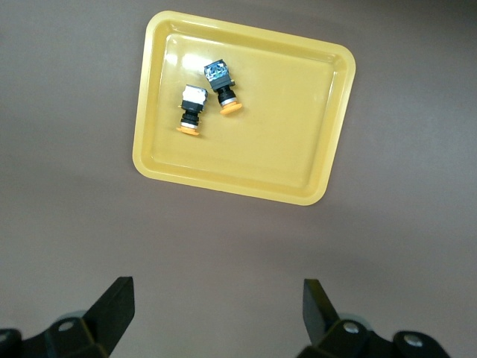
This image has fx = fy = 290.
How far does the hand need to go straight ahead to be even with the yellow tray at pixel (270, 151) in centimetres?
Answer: 35.6
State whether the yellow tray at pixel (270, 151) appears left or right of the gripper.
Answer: right
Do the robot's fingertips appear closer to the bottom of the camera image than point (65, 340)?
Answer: no
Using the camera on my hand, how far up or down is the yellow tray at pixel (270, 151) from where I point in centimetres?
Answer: 7.0 up
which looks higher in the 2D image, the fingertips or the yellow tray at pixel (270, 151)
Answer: the yellow tray at pixel (270, 151)
